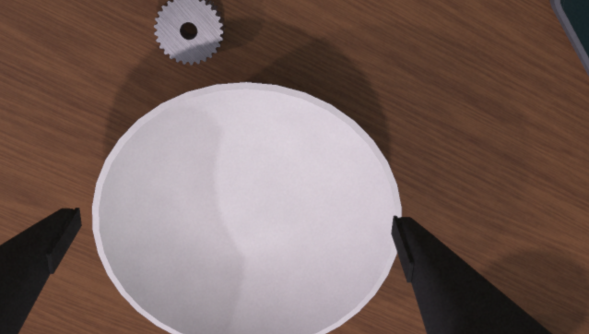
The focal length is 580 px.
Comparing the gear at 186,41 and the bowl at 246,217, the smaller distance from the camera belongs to the gear.
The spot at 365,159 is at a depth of 27.9cm.
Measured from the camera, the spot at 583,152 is 31.3cm away.
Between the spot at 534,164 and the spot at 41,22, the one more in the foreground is the spot at 41,22.
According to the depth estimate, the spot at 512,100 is 29.9cm from the camera.
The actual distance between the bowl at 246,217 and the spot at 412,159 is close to 9.4cm.
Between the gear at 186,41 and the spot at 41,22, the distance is 7.2cm.
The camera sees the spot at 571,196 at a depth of 32.4cm.
